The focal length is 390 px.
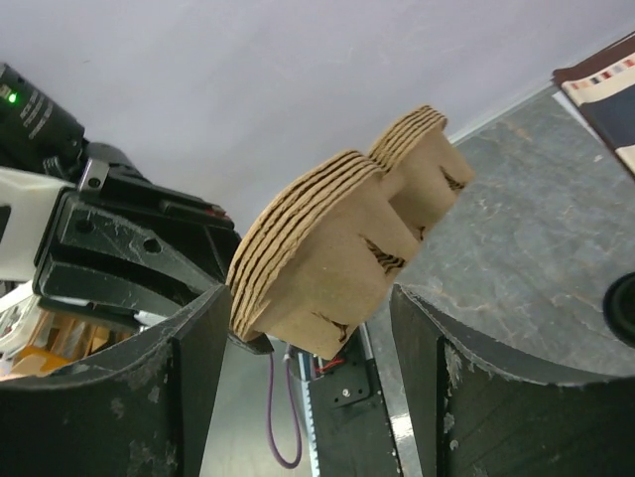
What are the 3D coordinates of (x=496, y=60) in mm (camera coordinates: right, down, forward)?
(289, -286, 614)

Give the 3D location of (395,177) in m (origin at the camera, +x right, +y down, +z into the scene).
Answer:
(0.047, -0.036, 0.227)

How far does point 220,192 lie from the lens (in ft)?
2.50

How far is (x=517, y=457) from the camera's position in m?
0.06

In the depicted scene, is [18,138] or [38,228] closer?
[38,228]

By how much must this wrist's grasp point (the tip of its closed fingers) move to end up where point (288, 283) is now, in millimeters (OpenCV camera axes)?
(-10, -2, 20)

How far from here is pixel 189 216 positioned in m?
0.23

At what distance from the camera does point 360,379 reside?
544mm

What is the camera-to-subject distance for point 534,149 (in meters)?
0.56

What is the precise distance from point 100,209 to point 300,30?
0.45 metres

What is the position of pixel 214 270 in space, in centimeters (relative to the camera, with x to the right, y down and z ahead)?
(-5.8, 1.8, 22.3)

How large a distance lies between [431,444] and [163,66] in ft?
1.97

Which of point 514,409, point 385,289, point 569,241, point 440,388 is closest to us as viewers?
point 514,409

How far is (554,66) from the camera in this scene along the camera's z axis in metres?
0.61

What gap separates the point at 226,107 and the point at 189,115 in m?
0.06

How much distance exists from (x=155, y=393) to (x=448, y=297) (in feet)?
1.66

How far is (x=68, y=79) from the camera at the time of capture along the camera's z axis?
554 mm

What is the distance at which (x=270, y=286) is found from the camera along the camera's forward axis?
0.16 m

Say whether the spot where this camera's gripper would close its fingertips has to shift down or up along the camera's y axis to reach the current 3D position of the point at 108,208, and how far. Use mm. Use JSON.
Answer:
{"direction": "up", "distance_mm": 37}

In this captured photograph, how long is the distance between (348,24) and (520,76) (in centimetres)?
30.2

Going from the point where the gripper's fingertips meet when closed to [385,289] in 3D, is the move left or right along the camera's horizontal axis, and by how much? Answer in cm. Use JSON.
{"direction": "right", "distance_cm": 3.4}

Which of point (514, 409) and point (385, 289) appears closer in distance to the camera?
point (514, 409)

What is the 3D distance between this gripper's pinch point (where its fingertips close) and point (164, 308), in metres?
0.10

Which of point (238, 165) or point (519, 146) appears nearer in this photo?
point (519, 146)

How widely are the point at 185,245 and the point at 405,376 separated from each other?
15.4cm

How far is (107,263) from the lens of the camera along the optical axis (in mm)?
205

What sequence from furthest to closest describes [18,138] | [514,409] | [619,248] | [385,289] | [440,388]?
1. [619,248]
2. [18,138]
3. [385,289]
4. [440,388]
5. [514,409]
